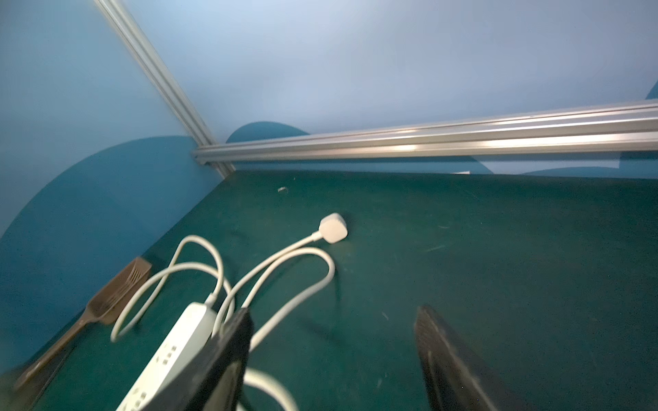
- Someone facing the camera is told to glance toward the long white power strip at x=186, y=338. With 12 o'clock straight ahead, should they glance nearer 3 o'clock or 9 o'clock?
- 3 o'clock.
- To bring the long white power strip and the gripper together by moving only the gripper, which way should it go in the camera view: right or left?
- Left.
